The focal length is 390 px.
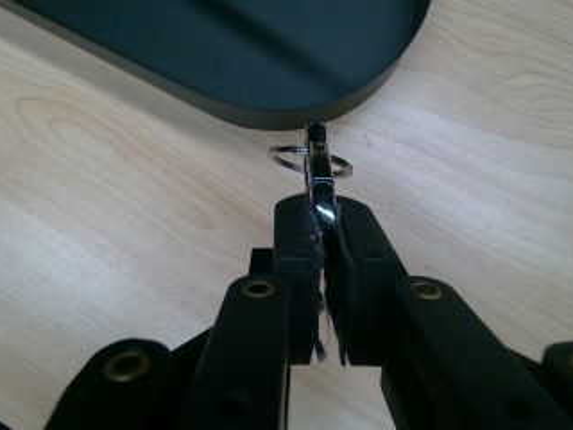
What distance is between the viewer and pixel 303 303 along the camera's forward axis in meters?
0.080

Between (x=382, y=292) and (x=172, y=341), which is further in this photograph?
(x=172, y=341)

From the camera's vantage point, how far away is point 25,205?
7.93 inches

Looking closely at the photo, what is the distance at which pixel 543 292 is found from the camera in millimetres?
194

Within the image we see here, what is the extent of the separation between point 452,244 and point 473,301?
0.030 m

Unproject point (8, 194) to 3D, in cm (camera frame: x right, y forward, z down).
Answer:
(-14.5, 20.2, -1.1)

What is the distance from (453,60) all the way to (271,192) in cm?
12.1

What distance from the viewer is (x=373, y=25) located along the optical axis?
0.207m

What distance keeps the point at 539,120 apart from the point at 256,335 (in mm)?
210

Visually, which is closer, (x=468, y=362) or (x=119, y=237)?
(x=468, y=362)

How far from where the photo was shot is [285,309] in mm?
68

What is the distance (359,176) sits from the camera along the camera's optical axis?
0.201m

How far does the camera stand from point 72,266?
7.78 inches

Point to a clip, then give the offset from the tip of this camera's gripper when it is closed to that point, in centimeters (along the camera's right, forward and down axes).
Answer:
(316, 165), offset (-0.2, -1.6, -1.9)

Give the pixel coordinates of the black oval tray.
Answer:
[267, 108]

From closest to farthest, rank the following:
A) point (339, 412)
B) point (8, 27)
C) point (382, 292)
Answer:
1. point (382, 292)
2. point (339, 412)
3. point (8, 27)

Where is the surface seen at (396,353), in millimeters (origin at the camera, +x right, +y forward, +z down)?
(21, 73, 26)

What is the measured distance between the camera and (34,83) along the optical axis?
208mm

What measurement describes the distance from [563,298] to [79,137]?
0.262m
